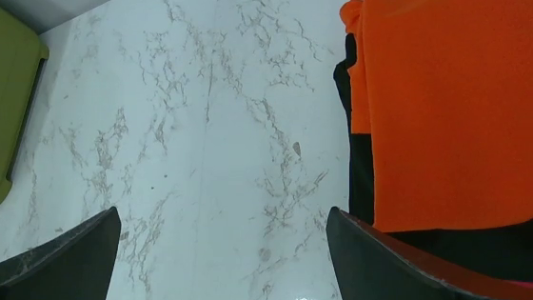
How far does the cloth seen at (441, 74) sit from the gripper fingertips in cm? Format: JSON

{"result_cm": 19.6}

